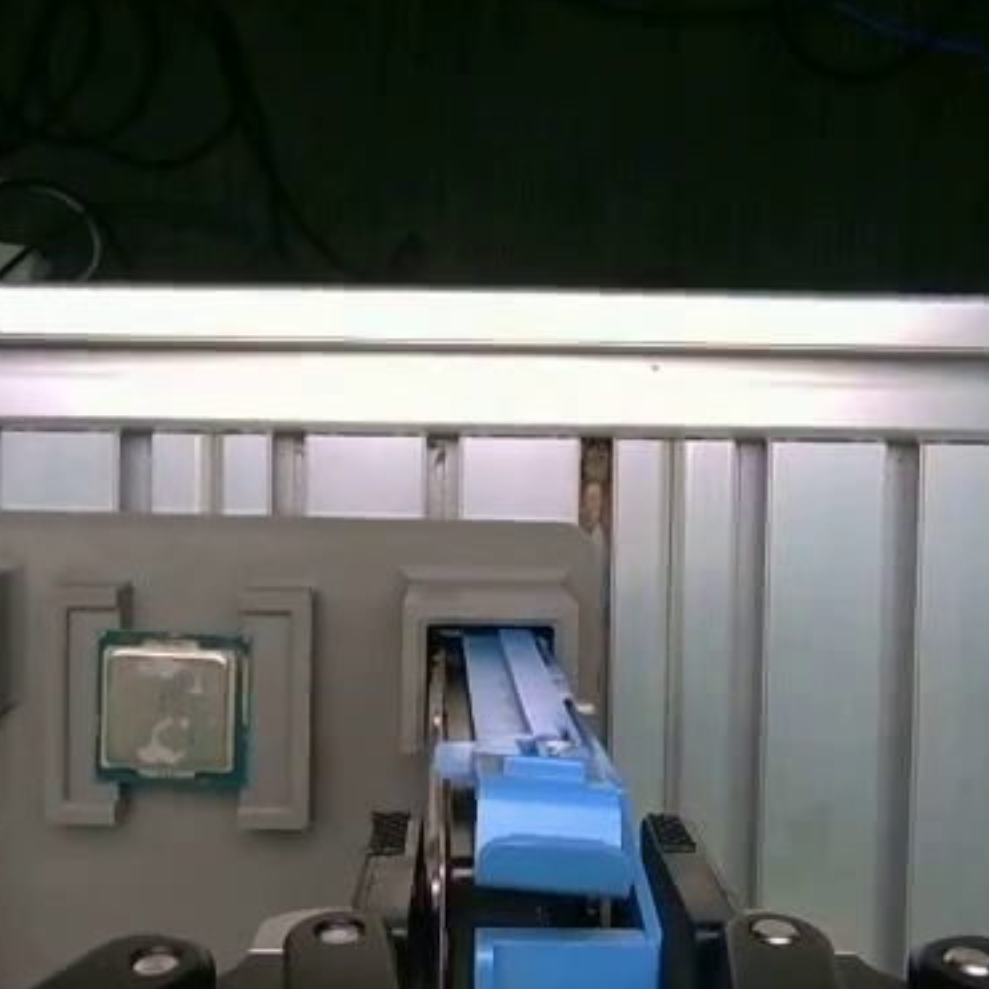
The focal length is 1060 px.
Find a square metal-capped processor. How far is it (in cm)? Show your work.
Position in the image: (171, 689)
Edges: (168, 783), (175, 636)
Span in pixels = √((175 - 168)² + (783 - 636)²) = 147 px
Actual span ≈ 3.6 cm
Depth = focal length · actual span / span in pixels = 1060 · 3.6 / 147 = 26.0 cm
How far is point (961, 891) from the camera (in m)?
0.275
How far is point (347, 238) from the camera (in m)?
1.098
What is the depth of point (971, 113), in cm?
109.3
